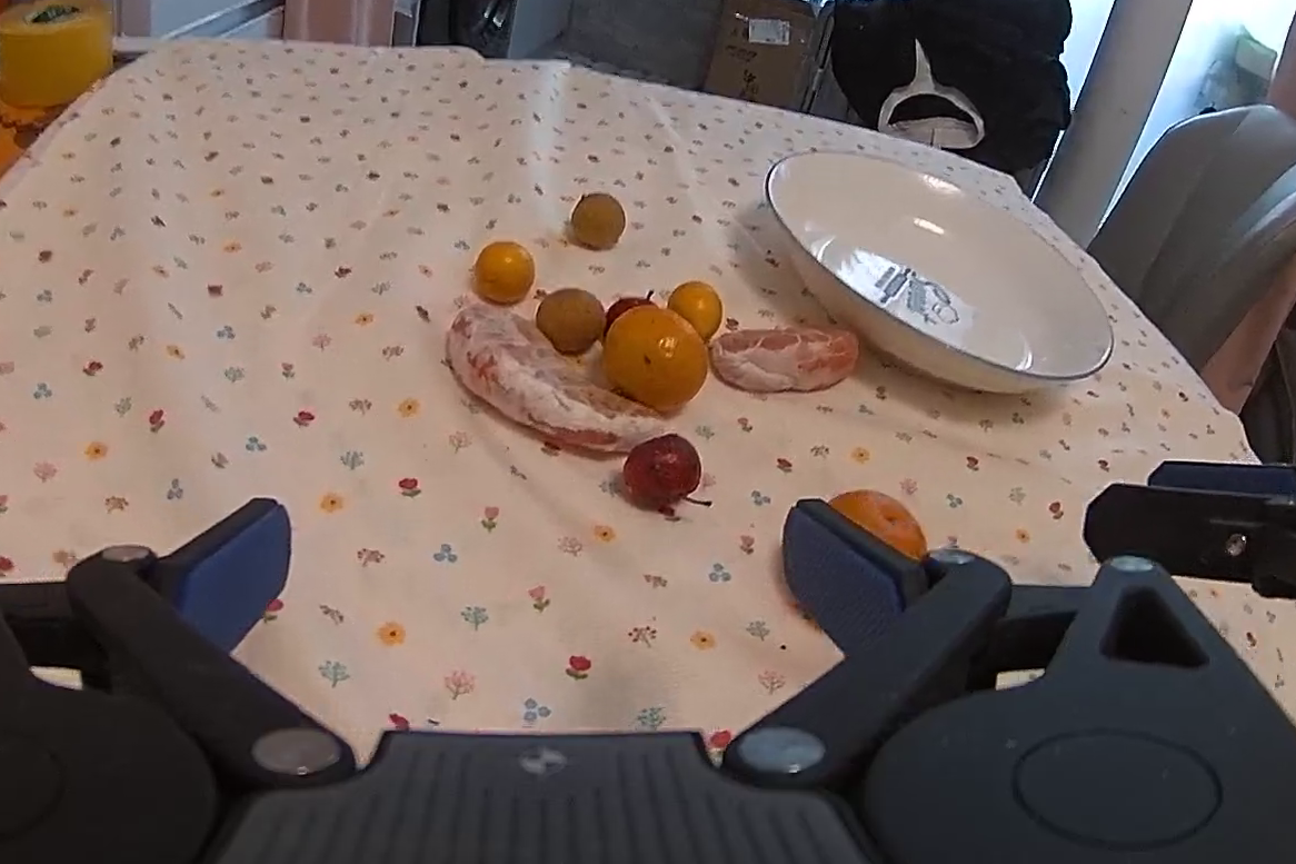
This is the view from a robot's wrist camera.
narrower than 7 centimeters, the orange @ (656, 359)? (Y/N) Y
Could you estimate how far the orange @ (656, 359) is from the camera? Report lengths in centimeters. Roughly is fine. Estimated at 29 centimeters.
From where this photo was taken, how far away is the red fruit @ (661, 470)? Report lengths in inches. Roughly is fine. Close to 10 inches.
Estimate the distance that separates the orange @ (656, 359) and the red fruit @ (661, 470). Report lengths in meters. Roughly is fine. Straight line: 0.05 meters.
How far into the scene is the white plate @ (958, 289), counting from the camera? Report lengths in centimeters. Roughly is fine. Roughly 43 centimeters from the viewpoint.
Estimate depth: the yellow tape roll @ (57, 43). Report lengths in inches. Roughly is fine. The yellow tape roll @ (57, 43) sits about 16 inches away.
